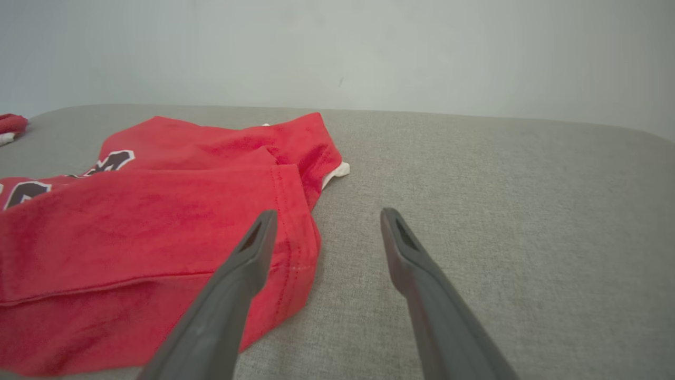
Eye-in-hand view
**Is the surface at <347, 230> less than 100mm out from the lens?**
No.

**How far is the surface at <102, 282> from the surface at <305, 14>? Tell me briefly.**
Best guess: 485mm.

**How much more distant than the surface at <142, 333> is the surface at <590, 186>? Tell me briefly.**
Depth difference is 83mm.

